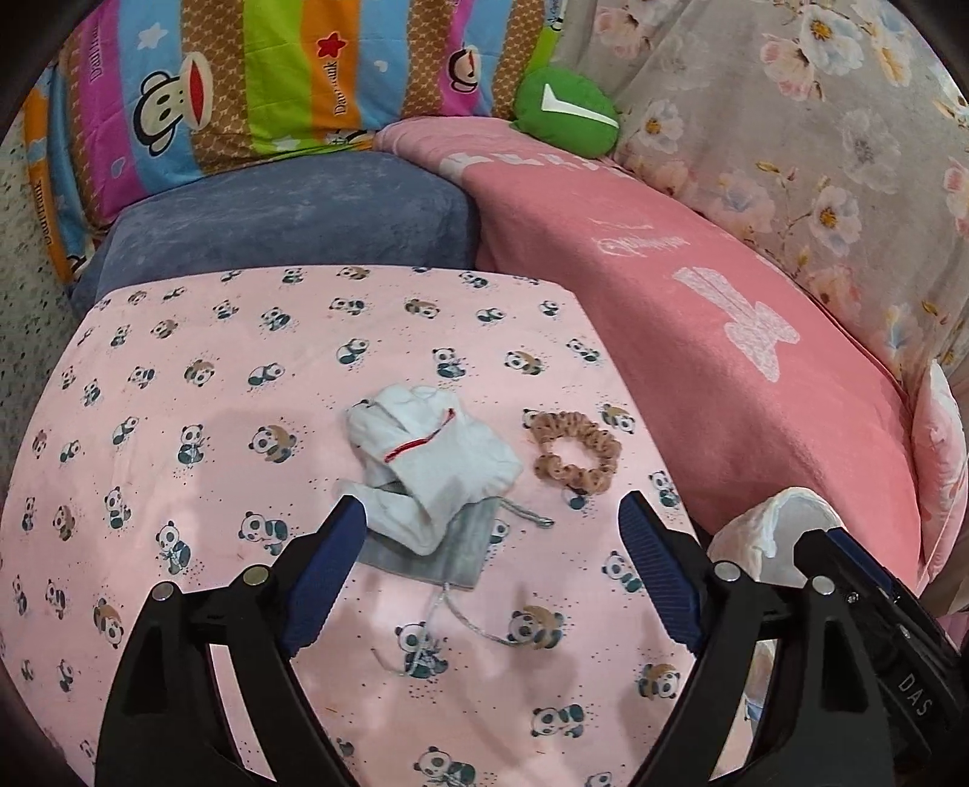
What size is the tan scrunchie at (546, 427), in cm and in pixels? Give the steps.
True size ≈ 7.2 cm
Edges: (532, 435), (617, 465)
Apparent size = √((617 − 532)² + (465 − 435)²) = 90 px
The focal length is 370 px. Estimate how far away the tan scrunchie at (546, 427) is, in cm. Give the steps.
Distance from the camera = focal length × true size / apparent size = 370 × 7.2 / 90 = 29.6 cm
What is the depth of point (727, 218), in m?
0.816
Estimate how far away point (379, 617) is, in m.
0.181
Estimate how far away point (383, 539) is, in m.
0.207
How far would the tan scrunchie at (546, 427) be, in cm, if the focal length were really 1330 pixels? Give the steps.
Distance from the camera = focal length × true size / apparent size = 1330 × 7.2 / 90 = 106.4 cm
